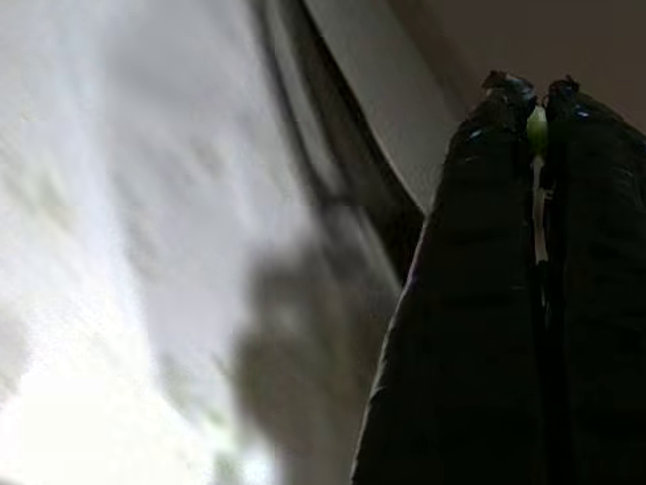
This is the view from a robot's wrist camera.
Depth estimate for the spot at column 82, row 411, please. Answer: Roughly 43.4 cm.
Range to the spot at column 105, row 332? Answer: Roughly 45.0 cm.
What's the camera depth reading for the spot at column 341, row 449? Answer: Roughly 43.2 cm.
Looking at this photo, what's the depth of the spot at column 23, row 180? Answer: Roughly 47.7 cm.
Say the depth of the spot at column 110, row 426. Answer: Roughly 43.3 cm.
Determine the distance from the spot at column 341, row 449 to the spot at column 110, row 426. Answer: Roughly 11.1 cm.
